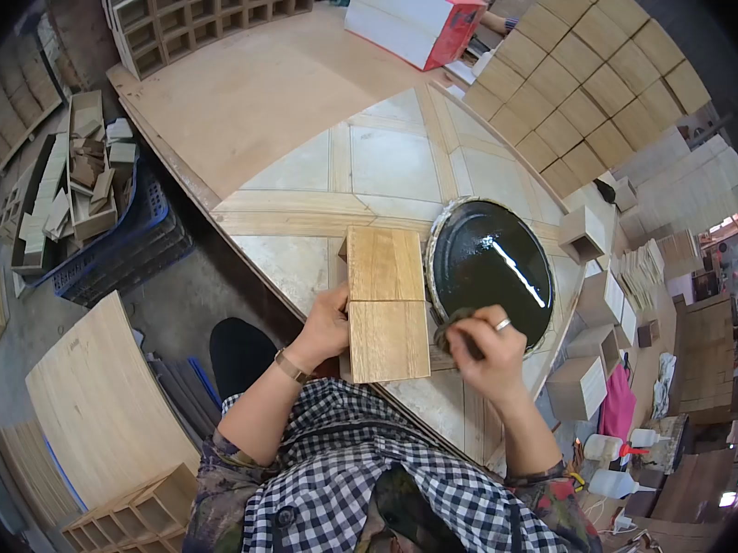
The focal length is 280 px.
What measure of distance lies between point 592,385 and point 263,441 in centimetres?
53.7

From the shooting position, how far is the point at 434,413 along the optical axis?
1.224 feet

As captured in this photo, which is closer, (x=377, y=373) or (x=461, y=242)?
(x=377, y=373)

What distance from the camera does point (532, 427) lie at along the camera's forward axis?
0.266 metres

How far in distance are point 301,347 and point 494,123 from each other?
0.642 meters

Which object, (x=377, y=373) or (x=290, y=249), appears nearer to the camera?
(x=377, y=373)

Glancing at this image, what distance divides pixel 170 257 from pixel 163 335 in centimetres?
31.6

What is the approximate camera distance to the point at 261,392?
0.296 metres

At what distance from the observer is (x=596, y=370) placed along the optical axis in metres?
0.378

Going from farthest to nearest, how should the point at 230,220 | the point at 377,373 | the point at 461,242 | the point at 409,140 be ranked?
the point at 409,140, the point at 461,242, the point at 230,220, the point at 377,373

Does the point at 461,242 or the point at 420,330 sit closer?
the point at 420,330

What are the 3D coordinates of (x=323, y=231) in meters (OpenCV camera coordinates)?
(-0.066, -0.065, 0.406)

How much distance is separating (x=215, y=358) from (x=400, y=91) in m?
0.717

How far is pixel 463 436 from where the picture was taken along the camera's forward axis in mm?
375

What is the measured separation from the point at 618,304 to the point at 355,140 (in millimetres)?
653

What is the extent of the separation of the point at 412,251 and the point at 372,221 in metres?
0.123

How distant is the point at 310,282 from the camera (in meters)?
0.383

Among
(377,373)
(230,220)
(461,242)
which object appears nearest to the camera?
(377,373)

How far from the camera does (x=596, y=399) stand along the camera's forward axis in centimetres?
36.1

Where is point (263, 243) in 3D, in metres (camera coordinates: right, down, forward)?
(-0.148, -0.047, 0.380)

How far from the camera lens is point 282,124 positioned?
451 mm

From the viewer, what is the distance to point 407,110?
0.532 m

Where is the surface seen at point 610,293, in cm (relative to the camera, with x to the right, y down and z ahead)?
(51.7, 3.3, 44.3)
